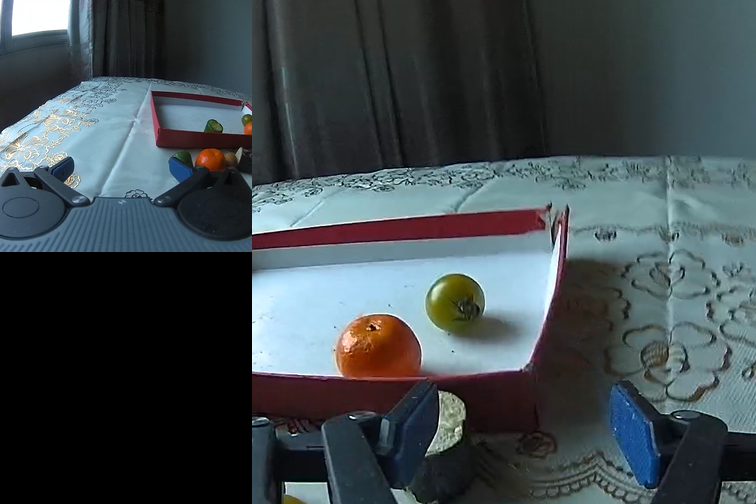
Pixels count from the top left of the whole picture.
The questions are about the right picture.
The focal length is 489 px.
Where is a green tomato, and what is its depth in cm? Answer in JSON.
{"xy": [455, 302], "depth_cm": 27.1}
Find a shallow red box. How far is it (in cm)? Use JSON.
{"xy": [321, 395], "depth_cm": 20.8}
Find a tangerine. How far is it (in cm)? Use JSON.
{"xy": [378, 346], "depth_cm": 22.7}
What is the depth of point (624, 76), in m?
1.145
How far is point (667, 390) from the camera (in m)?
0.221
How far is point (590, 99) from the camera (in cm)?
122.9
